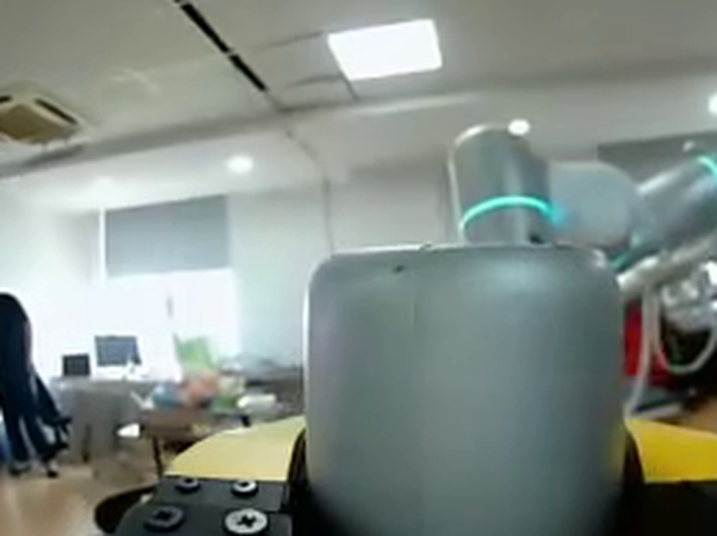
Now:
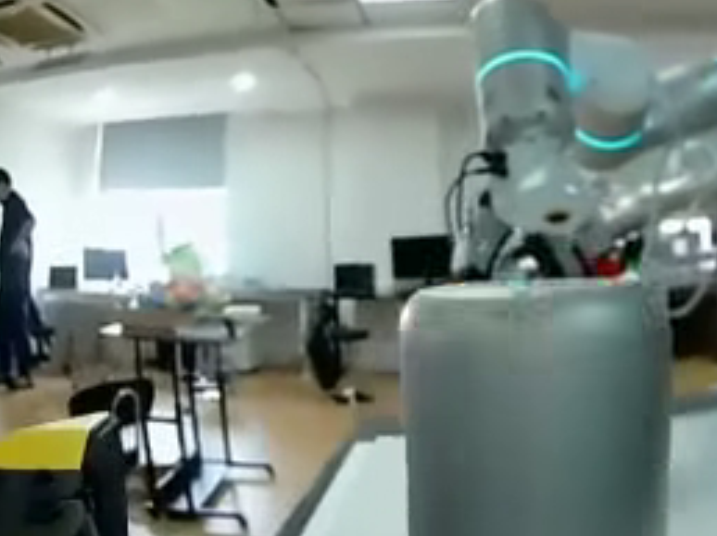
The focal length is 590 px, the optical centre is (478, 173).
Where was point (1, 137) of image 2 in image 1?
[4, 229]
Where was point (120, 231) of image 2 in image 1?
[131, 317]
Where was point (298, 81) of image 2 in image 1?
[294, 160]
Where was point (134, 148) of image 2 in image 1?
[138, 233]
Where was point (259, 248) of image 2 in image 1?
[270, 324]
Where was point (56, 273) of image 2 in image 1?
[69, 361]
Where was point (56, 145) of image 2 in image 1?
[60, 234]
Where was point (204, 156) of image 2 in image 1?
[208, 238]
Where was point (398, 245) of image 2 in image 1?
hidden
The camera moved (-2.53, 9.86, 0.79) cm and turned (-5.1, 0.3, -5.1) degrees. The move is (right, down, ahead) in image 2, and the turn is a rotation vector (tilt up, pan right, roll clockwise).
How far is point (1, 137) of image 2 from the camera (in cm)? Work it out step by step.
In image 1: (4, 229)
Lens distortion: too large to triangulate
Estimated depth ~ 380.7 cm
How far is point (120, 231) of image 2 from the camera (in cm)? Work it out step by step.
In image 1: (131, 317)
Lens distortion: too large to triangulate
Estimated depth ~ 445.1 cm
